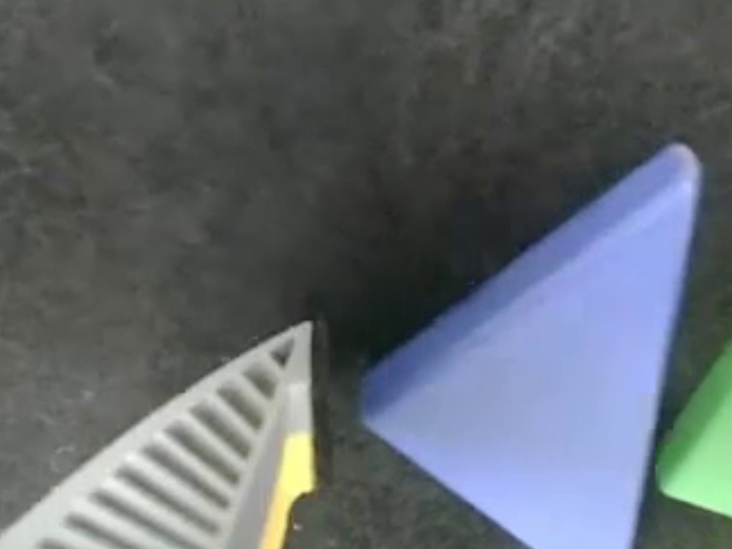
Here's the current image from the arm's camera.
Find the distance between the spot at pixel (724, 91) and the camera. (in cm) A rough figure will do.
10
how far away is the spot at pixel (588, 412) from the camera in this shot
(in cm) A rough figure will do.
12
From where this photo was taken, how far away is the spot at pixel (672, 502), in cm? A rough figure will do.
13
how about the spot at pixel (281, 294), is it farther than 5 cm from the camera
Yes.
